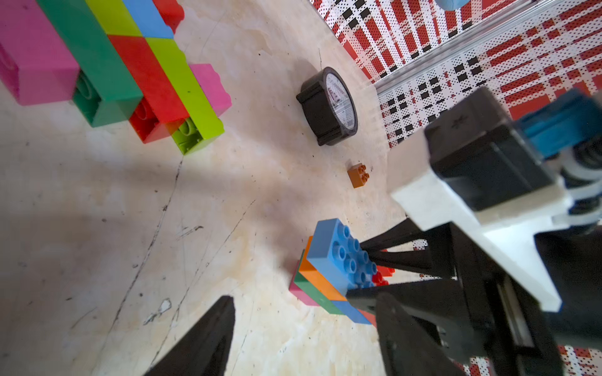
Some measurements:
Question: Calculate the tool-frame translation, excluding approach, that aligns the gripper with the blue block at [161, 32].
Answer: 9.1 cm left; 10.9 cm up.

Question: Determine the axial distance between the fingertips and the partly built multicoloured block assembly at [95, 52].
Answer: 5.9 cm.

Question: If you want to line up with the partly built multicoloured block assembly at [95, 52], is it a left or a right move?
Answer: Left.

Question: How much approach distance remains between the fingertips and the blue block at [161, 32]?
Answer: 9.9 cm.

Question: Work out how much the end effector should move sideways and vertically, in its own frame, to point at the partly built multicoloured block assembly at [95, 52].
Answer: 10.4 cm left; 9.6 cm up.

